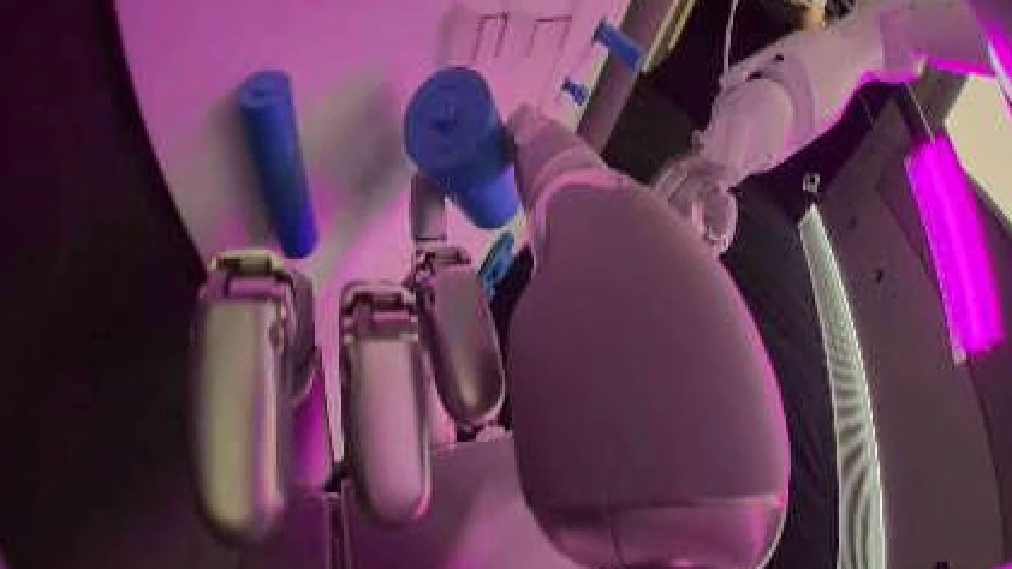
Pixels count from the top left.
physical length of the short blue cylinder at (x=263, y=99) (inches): 1.9
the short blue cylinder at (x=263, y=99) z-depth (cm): 6.2
